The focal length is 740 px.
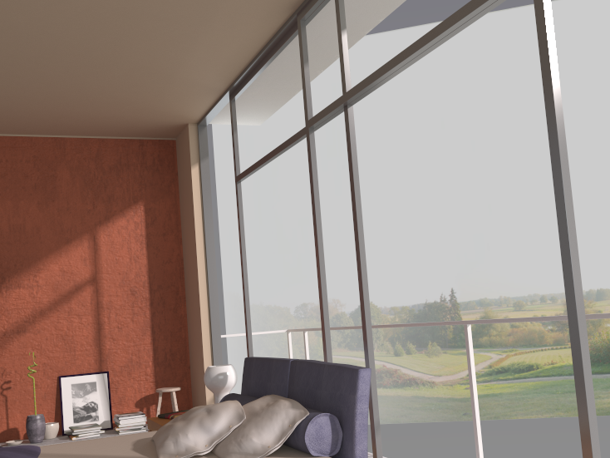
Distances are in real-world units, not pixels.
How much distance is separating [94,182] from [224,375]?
3323 millimetres

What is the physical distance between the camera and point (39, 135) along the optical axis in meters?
7.27

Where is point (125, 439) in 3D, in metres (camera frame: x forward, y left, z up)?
(4.20, 1.03, -1.20)

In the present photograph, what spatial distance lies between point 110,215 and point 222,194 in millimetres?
18314

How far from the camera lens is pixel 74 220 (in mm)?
7279

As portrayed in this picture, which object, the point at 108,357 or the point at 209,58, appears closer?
the point at 209,58

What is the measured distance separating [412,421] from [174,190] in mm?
17239

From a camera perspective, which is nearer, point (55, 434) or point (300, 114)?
point (55, 434)

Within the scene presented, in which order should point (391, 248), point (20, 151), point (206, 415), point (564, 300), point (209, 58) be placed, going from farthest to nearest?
1. point (391, 248)
2. point (564, 300)
3. point (20, 151)
4. point (209, 58)
5. point (206, 415)

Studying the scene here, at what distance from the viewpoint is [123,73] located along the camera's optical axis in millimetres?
5745

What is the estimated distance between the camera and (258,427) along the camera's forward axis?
10.9 ft

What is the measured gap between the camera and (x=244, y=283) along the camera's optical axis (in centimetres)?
619

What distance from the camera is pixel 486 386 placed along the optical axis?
2237cm

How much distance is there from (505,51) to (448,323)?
20.3 m

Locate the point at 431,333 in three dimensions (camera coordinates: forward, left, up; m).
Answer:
(23.03, -3.99, -3.30)

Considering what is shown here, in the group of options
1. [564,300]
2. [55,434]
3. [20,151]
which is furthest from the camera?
[564,300]

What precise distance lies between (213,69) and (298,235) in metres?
19.0

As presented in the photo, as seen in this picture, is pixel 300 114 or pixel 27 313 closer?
pixel 27 313

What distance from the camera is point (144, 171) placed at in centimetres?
761

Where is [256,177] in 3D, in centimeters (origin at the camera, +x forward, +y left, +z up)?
(2534, 166, 176)

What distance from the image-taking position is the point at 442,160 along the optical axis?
23463mm

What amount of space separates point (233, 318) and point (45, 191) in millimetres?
18211

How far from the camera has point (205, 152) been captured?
23.8 feet
